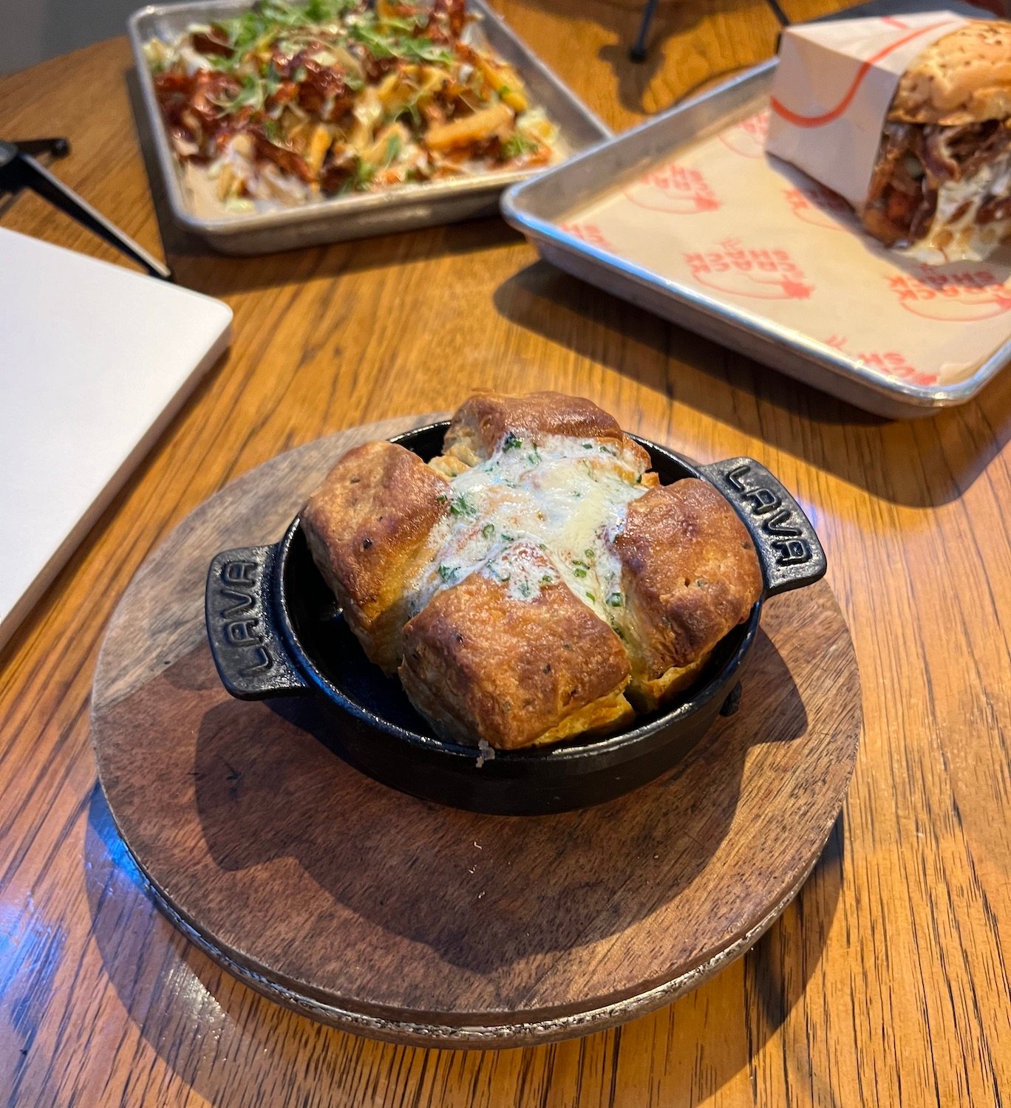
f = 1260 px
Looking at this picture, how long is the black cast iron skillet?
7.6 inches
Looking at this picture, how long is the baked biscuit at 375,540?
2.8 inches
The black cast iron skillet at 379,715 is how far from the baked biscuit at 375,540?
2.3 inches
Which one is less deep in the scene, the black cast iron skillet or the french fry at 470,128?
the black cast iron skillet
